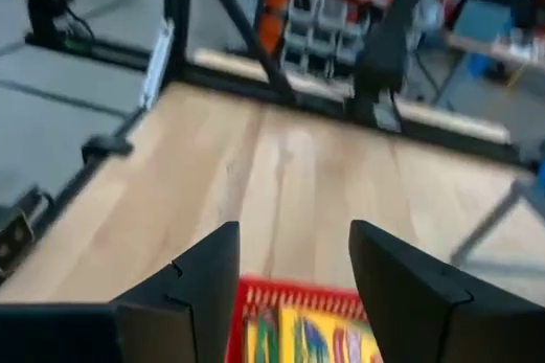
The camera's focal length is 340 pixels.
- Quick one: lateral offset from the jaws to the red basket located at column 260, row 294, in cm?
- left: 1.1 centimeters
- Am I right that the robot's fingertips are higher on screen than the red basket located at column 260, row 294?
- yes
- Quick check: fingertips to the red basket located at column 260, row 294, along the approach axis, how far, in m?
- 0.132 meters
